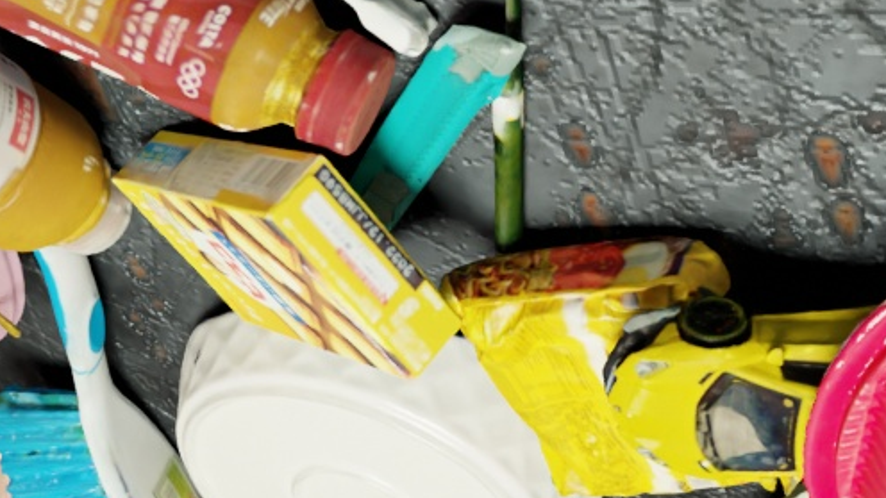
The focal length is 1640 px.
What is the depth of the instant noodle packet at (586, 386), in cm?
62.0
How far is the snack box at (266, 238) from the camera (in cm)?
61.7
